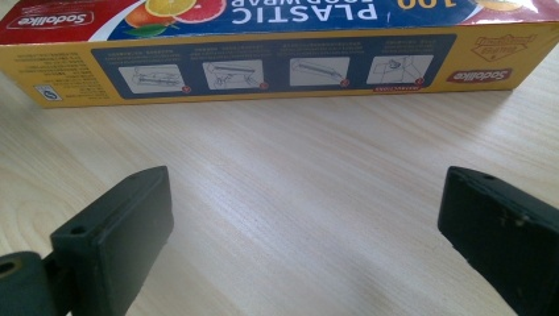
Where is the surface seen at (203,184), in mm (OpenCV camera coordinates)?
(-43, 16, 163)

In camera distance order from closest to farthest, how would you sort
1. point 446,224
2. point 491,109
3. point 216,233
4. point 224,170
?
point 446,224
point 216,233
point 224,170
point 491,109

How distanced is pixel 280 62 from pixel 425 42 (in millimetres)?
85

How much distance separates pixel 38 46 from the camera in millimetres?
161

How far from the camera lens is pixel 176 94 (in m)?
0.194

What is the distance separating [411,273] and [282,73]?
13.3cm

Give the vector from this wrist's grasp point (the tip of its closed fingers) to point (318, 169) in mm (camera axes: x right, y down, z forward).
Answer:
(14, 0, 55)

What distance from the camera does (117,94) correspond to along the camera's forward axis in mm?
192

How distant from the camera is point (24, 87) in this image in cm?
18.4

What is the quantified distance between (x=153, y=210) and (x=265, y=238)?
7.4 centimetres

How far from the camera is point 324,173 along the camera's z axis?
166mm

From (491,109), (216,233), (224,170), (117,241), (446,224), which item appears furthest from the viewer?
(491,109)

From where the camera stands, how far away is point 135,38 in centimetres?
16.0

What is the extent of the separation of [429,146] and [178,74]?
16.2 centimetres

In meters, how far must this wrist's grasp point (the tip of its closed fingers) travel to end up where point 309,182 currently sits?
0.051

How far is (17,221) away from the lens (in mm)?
154

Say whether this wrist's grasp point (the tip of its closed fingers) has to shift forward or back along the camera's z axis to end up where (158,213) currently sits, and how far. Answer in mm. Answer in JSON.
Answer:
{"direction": "back", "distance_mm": 27}

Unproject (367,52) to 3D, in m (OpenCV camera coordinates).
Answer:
(0.053, -0.063, 0.171)

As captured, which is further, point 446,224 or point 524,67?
point 524,67

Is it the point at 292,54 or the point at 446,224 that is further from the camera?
the point at 292,54

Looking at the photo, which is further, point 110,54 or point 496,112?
point 496,112

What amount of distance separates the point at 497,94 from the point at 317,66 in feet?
0.429

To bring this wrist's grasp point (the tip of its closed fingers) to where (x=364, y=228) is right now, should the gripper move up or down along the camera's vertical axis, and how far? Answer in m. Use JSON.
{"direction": "down", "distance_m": 0.030}

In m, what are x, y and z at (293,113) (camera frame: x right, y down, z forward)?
(0.010, -0.029, 0.192)

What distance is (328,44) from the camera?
0.165 metres

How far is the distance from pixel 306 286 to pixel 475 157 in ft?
0.412

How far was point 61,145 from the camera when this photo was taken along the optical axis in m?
0.183
